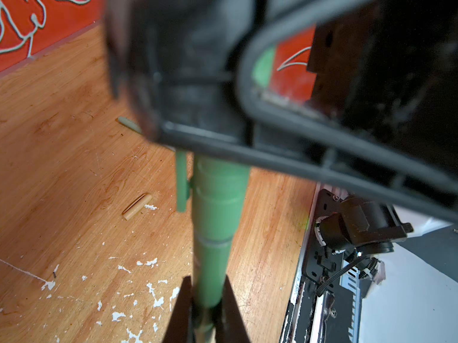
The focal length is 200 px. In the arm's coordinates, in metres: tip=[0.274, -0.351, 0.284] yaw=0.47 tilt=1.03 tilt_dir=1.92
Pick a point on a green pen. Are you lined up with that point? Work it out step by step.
Green pen: at (213, 265)
Going straight down, the gripper lands at: (200, 285)
Offset right in the image ≈ -0.004 m
Offset up in the image ≈ 0.002 m
Image right, in the arm's axes = (cos(yaw), sin(yaw)) = (cos(0.47), sin(0.47)) = (0.892, 0.453)
Image up, in the arm's axes = (-sin(yaw), cos(yaw)) = (-0.453, 0.892)
Move = offset right × image right + offset up × image up = -0.004 × (0.892, 0.453) + 0.002 × (-0.453, 0.892) = (-0.004, 0.000) m
Target = tip + move = (0.274, -0.351) + (-0.004, 0.000) = (0.270, -0.351) m
Distance to move = √((-0.004)² + 0.000²) = 0.004 m
Lined up (within 0.02 m)? 0.004 < 0.02, so yes
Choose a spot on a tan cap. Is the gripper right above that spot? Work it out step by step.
Tan cap: at (137, 206)
Going straight down, the gripper lands at: (200, 285)
Offset right in the image ≈ -0.064 m
Offset up in the image ≈ 0.131 m
Image right, in the arm's axes = (cos(yaw), sin(yaw)) = (cos(0.47), sin(0.47)) = (0.892, 0.453)
Image up, in the arm's axes = (-sin(yaw), cos(yaw)) = (-0.453, 0.892)
Move = offset right × image right + offset up × image up = -0.064 × (0.892, 0.453) + 0.131 × (-0.453, 0.892) = (-0.116, 0.088) m
Target = tip + move = (0.274, -0.351) + (-0.116, 0.088) = (0.158, -0.263) m
Distance to move = √((-0.116)² + 0.088²) = 0.146 m
Lined up (within 0.02 m)? 0.146 ≥ 0.02, so no
